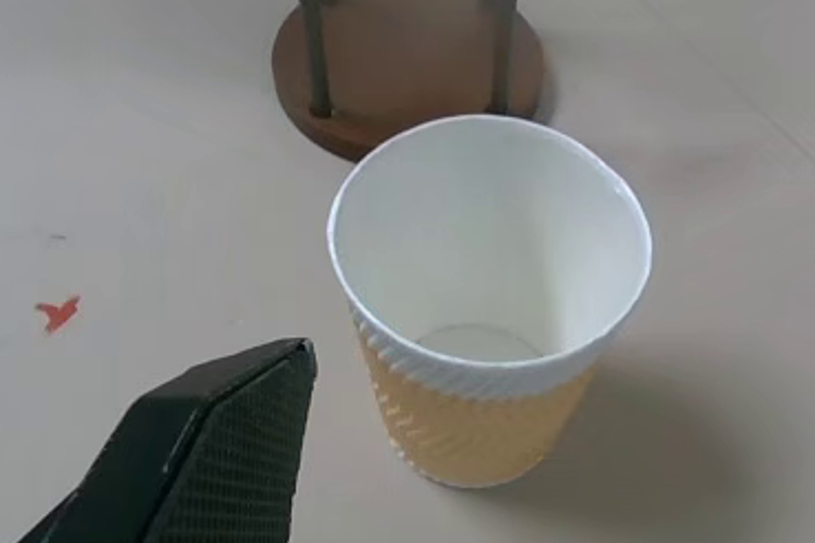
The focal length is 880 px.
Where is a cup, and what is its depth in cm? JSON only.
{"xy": [491, 250], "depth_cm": 24.8}
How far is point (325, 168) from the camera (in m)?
0.311
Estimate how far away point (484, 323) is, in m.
0.274
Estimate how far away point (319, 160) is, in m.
0.312
